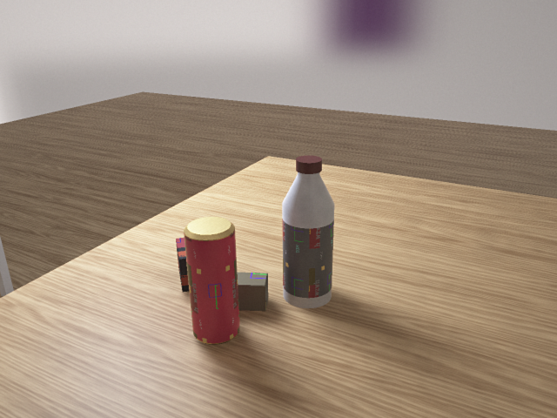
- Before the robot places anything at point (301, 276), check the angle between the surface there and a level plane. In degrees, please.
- 90 degrees.
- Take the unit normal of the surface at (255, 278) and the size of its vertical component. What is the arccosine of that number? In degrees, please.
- 0 degrees.
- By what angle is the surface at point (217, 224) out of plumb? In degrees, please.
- 90 degrees.
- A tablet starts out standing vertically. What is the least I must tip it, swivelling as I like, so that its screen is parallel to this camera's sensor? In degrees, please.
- 23 degrees.
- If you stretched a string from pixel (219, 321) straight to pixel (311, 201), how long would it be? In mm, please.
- 166 mm.
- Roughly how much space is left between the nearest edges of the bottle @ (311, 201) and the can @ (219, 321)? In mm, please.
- 74 mm.
